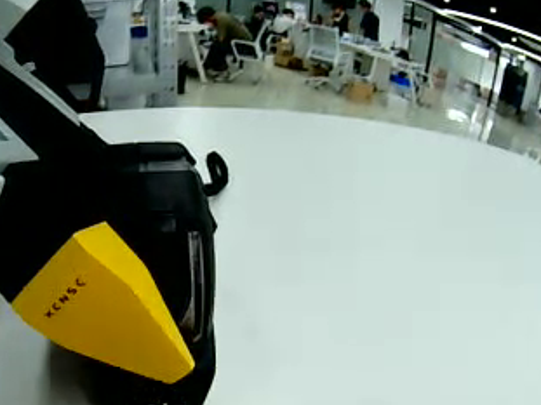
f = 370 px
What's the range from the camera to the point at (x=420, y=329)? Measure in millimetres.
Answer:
195 millimetres
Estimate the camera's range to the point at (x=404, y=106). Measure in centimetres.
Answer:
429.4 centimetres
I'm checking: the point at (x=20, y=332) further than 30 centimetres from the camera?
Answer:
no
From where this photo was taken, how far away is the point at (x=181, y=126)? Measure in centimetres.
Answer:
42.9 centimetres
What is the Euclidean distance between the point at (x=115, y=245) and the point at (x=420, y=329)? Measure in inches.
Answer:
7.0 inches
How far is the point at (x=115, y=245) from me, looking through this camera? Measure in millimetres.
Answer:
93 millimetres
